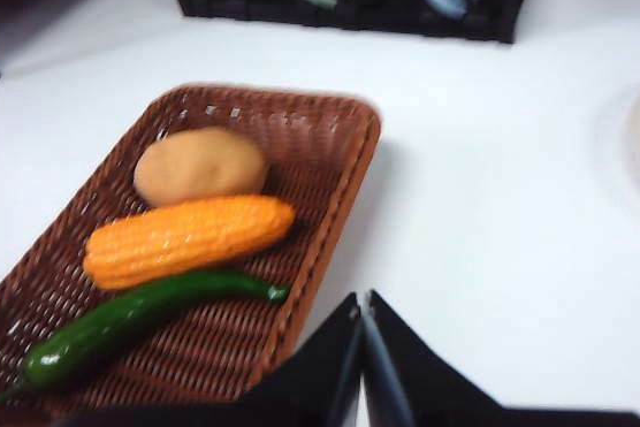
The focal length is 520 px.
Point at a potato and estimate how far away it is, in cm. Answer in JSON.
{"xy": [199, 165], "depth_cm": 35.9}
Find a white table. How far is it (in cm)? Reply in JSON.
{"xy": [517, 253], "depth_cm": 37.1}
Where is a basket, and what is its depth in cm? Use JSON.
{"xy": [320, 150], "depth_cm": 42.3}
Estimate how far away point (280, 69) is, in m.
0.561
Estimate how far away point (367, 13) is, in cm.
57.4
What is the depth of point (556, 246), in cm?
37.0
